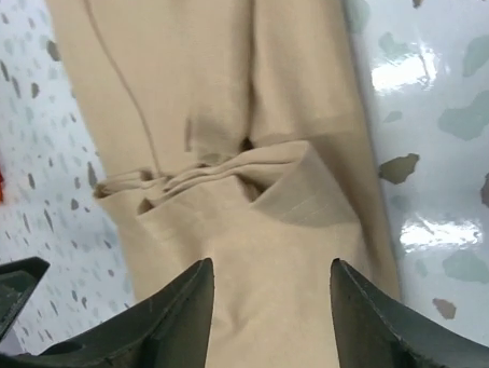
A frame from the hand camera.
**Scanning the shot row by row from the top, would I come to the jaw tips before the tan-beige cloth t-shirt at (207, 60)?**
No

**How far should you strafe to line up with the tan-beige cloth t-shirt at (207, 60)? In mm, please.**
31mm to the left

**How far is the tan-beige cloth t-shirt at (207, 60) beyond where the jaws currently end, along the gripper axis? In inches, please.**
About 4.3in

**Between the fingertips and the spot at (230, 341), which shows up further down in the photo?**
The spot at (230, 341)

